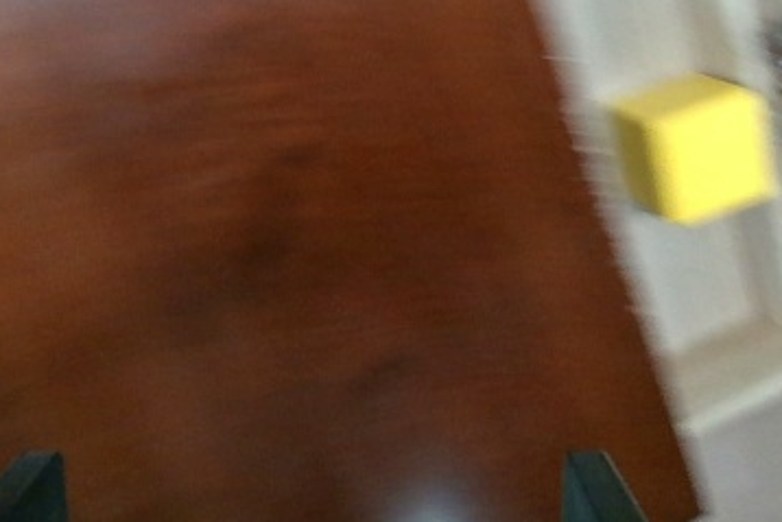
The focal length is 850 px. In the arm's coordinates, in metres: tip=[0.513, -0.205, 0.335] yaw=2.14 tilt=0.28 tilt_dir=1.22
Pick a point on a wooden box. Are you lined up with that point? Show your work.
Wooden box: pixel (191, 223)
Where the gripper would land: (269, 227)
Gap right in the image ≈ -0.026 m
Gap up in the image ≈ 0.004 m
Image right, in the arm's axes = (cos(yaw), sin(yaw)) = (cos(2.14), sin(2.14)) = (-0.539, 0.842)
Image up, in the arm's axes = (-sin(yaw), cos(yaw)) = (-0.842, -0.539)
Move = gap right * image right + gap up * image up = -0.026 * (-0.539, 0.842) + 0.004 * (-0.842, -0.539) = (0.011, -0.024) m
Target = tip + move = (0.513, -0.205) + (0.011, -0.024) = (0.524, -0.229) m
Distance to move = sqrt(0.011^2 + (-0.024)^2) = 0.026 m
Lined up (within 0.02 m)? 0.026 >= 0.02, so no
